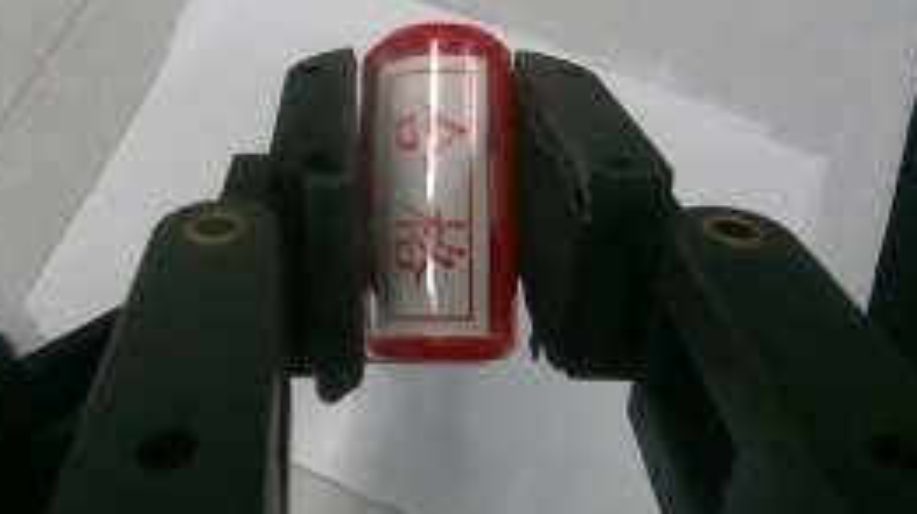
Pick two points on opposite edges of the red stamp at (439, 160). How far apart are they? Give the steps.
Physical size ≈ 4.7 cm
Opposite edges: (439, 26), (439, 361)
Size in the image = 361 - 26 = 335 px
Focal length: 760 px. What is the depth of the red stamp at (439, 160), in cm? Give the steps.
Distance from the camera = focal length · physical size / size in the image = 760 · 4.7 / 335 = 10.7 cm
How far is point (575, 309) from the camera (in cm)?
8.8
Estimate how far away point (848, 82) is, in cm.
19.4
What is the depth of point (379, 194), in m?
0.11
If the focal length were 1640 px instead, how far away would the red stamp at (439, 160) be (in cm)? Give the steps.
Distance from the camera = focal length · physical size / size in the image = 1640 · 4.7 / 335 = 23.0 cm
